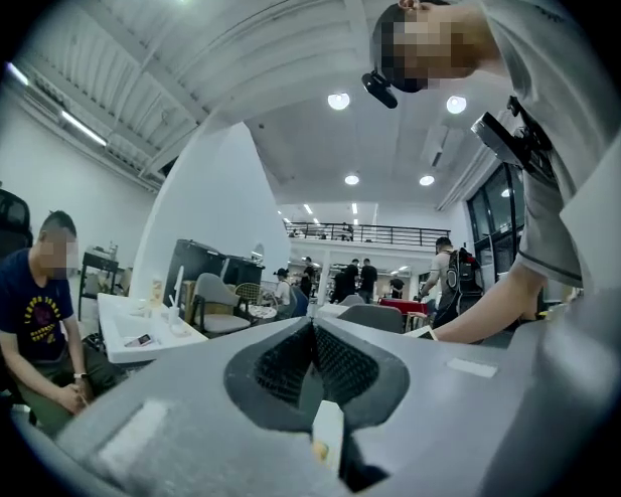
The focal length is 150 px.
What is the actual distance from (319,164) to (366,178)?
2181 mm

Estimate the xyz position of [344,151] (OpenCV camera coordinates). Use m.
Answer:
(1.285, -3.608, 4.971)

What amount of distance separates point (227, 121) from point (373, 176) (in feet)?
20.123

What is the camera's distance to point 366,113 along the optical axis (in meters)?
3.396

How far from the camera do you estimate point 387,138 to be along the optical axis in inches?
159.44

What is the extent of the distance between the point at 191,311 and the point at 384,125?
6033 millimetres

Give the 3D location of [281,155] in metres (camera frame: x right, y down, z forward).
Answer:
(-1.199, -3.836, 5.567)

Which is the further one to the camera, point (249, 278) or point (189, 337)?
point (249, 278)

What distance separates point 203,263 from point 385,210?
7.045 m

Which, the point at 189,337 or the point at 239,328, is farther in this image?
the point at 239,328

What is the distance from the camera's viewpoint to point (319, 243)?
643.0cm

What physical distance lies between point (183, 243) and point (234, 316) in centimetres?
89.2

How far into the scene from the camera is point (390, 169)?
208.61 inches

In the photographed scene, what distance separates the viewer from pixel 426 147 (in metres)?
3.450

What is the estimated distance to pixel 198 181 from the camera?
3.642 feet

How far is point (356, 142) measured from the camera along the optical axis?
4507mm

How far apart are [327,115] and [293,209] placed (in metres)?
5.048

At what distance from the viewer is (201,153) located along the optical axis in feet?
3.495

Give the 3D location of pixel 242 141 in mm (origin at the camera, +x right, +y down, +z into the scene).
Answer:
(-1299, -2029, 2350)

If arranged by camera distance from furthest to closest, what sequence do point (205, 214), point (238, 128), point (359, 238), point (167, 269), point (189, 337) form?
point (359, 238), point (238, 128), point (205, 214), point (167, 269), point (189, 337)

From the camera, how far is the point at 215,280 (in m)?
1.301

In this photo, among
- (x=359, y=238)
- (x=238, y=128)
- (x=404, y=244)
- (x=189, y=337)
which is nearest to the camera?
(x=189, y=337)

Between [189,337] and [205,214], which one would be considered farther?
[205,214]
